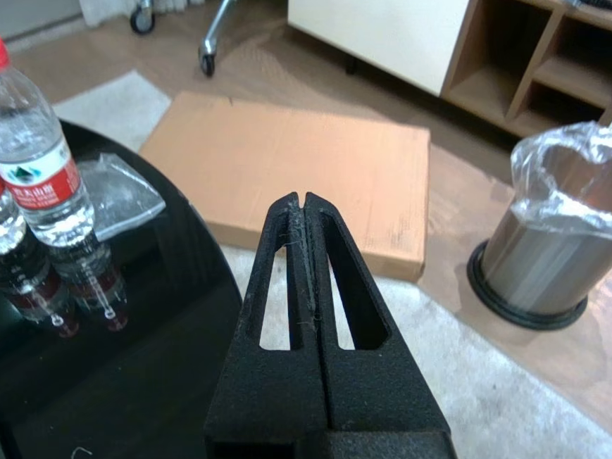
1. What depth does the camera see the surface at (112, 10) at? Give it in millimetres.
1753 millimetres.
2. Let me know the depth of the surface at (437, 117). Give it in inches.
56.8 inches.
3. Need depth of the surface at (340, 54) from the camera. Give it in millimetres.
1684 millimetres.
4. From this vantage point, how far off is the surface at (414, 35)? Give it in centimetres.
125.5 centimetres.
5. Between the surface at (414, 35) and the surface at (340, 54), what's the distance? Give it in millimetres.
474 millimetres.
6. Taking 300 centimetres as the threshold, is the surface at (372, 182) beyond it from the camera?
No.
